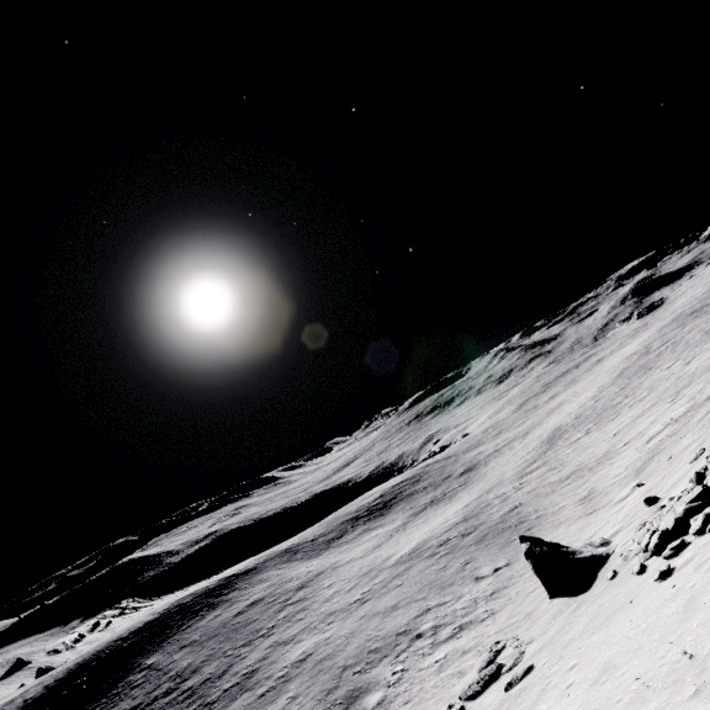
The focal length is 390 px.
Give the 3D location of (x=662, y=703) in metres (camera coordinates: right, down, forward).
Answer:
(4.61, 5.23, 6.19)

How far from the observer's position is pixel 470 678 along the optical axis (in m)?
14.0

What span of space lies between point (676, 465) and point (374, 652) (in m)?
18.2

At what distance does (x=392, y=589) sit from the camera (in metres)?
28.1

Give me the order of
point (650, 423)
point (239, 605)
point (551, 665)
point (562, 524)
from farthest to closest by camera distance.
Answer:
point (239, 605)
point (650, 423)
point (562, 524)
point (551, 665)

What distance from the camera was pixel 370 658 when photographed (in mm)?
21732

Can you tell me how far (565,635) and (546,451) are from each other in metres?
33.0

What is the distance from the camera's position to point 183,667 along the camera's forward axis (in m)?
37.2

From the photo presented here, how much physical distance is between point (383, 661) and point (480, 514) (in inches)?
606

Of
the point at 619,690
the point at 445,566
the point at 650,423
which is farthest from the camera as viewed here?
the point at 650,423

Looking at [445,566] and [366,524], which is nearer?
[445,566]

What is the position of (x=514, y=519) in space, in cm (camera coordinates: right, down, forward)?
(1104, 1144, 2801)

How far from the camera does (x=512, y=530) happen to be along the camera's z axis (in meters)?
26.6

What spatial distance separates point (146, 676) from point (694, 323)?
75055 millimetres

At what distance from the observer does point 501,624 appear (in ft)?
56.3

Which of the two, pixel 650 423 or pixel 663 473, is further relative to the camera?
pixel 650 423

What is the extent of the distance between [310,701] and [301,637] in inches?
357

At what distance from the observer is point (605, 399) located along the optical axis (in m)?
45.1

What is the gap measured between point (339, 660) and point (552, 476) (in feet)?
67.8

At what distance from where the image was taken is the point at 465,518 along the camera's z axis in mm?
34484

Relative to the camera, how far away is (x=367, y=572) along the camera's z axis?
117ft

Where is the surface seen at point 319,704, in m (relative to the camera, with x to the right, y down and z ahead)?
(-1.83, 17.94, 20.63)

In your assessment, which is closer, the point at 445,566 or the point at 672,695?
the point at 672,695
